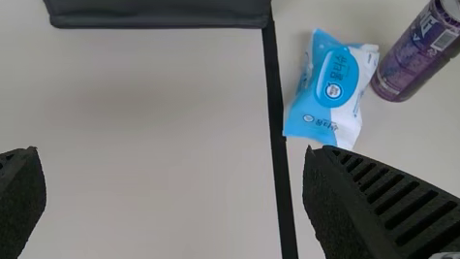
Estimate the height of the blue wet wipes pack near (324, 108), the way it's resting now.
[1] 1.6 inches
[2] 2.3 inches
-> 2
